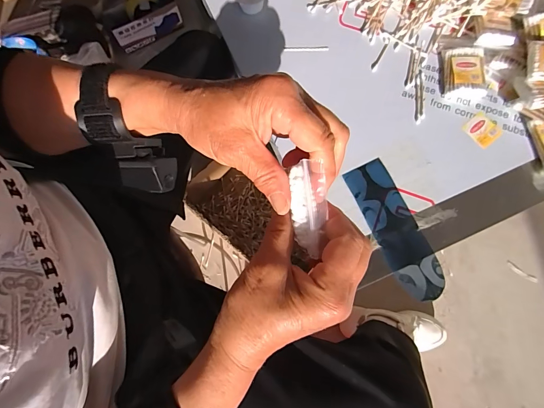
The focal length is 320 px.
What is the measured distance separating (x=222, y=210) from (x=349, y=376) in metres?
0.583

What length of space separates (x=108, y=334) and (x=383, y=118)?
42.8cm

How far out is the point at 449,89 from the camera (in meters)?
0.466

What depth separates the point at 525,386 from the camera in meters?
0.807

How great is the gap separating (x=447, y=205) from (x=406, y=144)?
101 mm

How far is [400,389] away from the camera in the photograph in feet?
1.259

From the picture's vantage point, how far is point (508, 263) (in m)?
0.871

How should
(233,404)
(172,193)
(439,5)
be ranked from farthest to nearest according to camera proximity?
(439,5), (172,193), (233,404)

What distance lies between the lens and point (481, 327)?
0.835 metres

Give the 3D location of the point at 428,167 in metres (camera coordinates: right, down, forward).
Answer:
(0.217, -0.051, 0.452)

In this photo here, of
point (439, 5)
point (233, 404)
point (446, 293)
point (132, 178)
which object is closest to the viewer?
point (233, 404)

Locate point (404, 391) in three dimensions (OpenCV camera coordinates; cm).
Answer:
(15.5, 22.0, 38.2)

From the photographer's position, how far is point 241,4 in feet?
1.598

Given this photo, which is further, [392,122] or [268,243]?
[392,122]

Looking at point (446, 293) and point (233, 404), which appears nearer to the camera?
point (233, 404)

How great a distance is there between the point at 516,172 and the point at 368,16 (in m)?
0.315

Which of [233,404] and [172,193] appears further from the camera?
[172,193]

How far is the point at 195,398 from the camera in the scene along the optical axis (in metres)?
0.207

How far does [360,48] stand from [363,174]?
0.657ft

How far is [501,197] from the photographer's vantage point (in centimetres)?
44.2

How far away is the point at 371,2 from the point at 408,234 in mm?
359

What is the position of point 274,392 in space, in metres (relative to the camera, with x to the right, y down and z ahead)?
(0.003, 0.202, 0.347)

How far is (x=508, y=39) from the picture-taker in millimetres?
465
